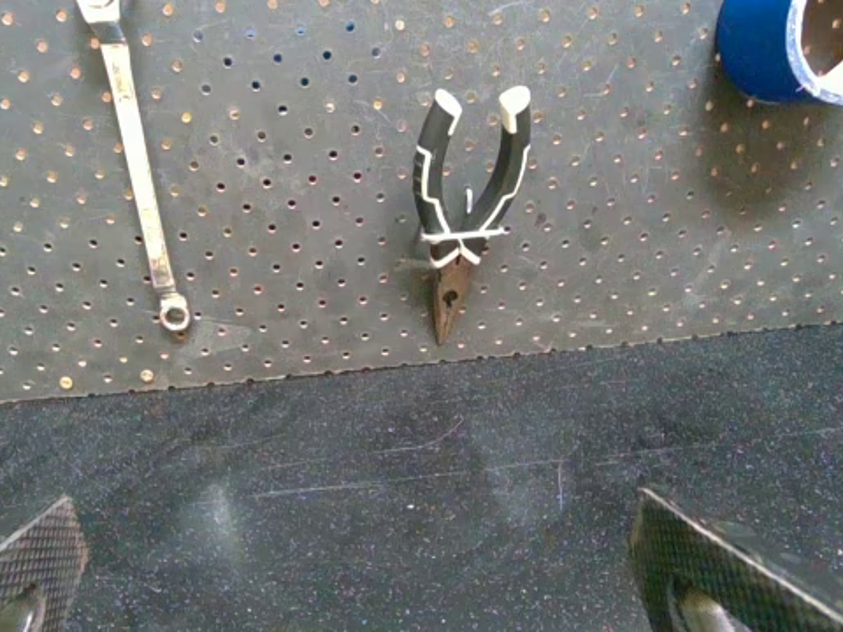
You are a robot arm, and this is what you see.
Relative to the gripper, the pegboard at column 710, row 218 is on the right.
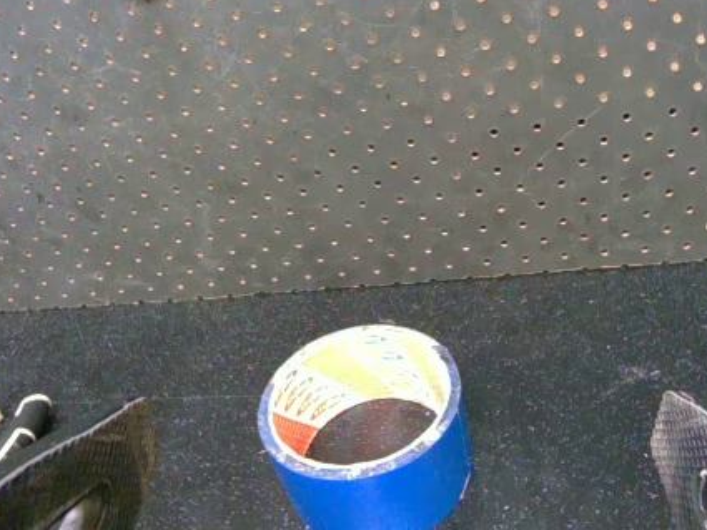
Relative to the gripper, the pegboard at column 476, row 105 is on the right.
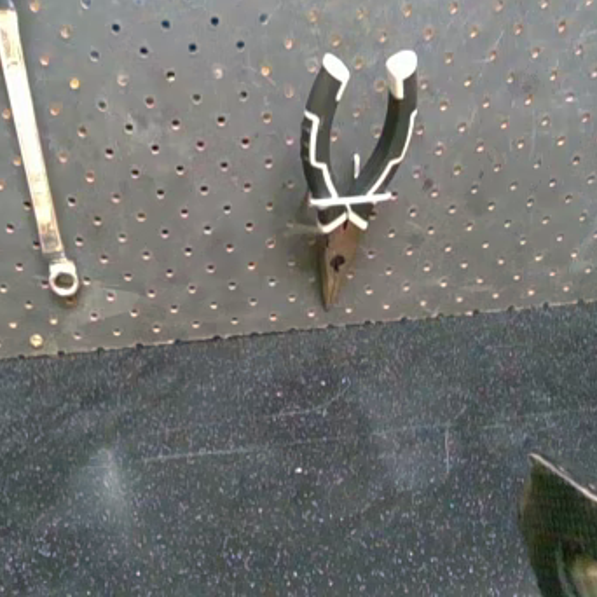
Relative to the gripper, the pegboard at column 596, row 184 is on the right.
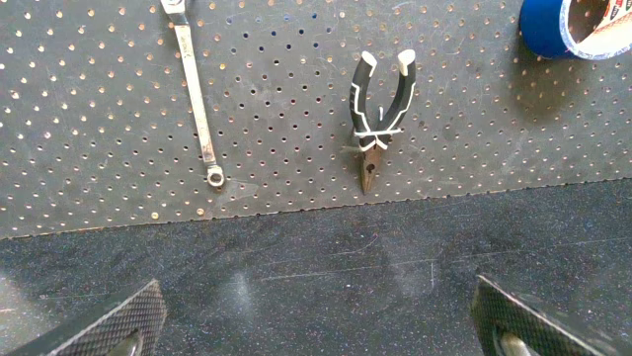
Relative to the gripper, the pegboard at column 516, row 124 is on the right.
